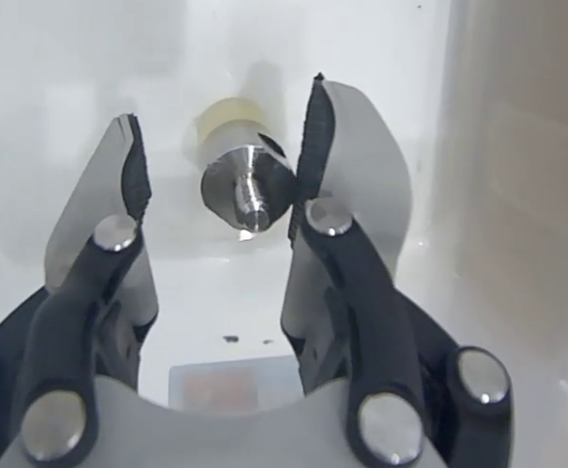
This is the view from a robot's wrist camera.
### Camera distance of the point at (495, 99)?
The distance between the lens and the point at (495, 99) is 14.5 cm.

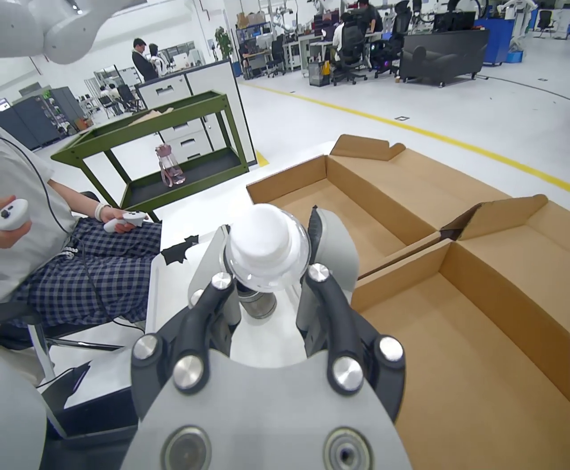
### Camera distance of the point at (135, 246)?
The distance between the lens and the point at (135, 246) is 67.3 cm.

